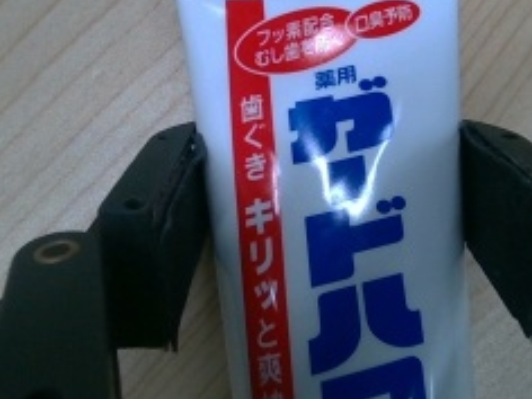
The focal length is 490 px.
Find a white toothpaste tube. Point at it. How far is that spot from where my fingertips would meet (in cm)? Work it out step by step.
Where the fingertips would meet: at (321, 163), depth ≈ 11.4 cm
White toothpaste tube: at (330, 199), depth ≈ 8.9 cm
Forward = object depth − fingertip depth = 8.9 − 11.4 = -2.5 cm
Right of the fingertips ≈ 0.0 cm
Down from the fingertips ≈ 0.5 cm
Straight-line distance = √(forward² + right² + down²) = √((-2.5)² + 0.0² + 0.5²) = 2.5 cm
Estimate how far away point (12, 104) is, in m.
0.108
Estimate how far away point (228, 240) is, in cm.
7.8
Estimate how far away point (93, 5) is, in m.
0.109
